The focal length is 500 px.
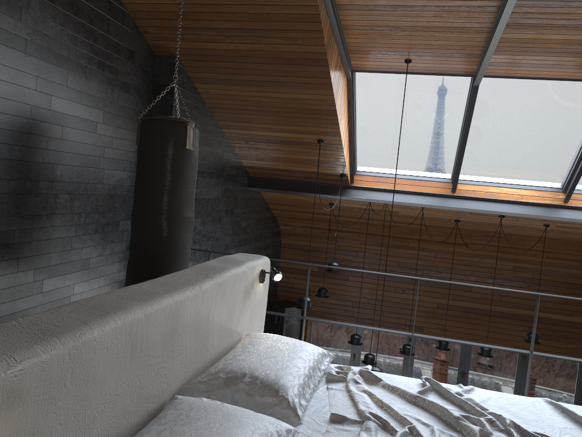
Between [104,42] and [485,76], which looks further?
[485,76]

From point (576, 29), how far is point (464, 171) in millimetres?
2551

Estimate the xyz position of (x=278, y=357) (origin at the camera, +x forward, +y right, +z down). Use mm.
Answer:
(2259, -55, 625)

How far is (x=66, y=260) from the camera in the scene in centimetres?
360

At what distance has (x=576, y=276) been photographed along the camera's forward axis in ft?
26.4

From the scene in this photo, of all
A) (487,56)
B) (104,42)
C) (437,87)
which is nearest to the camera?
(104,42)

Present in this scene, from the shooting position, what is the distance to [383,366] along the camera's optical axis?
9.30m

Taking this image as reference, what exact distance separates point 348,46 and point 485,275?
16.9 feet

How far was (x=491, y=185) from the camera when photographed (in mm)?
6335

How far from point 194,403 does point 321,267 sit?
7366mm

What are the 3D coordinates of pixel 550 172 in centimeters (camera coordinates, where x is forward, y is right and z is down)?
(607, 312, -54)

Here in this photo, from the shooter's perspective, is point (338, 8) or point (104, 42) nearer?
point (104, 42)

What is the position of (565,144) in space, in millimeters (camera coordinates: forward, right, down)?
(5703, 3109, -821)

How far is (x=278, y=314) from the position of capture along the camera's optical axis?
14.7 ft

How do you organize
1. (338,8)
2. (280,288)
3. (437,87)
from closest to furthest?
1. (338,8)
2. (437,87)
3. (280,288)

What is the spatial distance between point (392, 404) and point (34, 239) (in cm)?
244

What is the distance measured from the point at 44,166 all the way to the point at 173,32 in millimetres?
1646

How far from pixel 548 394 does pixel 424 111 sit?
5.91 meters

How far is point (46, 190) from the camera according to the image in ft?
10.9

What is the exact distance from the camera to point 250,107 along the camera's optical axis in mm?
5172

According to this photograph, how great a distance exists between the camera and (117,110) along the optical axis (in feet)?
13.3

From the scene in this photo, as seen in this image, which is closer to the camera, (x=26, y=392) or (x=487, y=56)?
(x=26, y=392)

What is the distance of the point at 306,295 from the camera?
441 centimetres
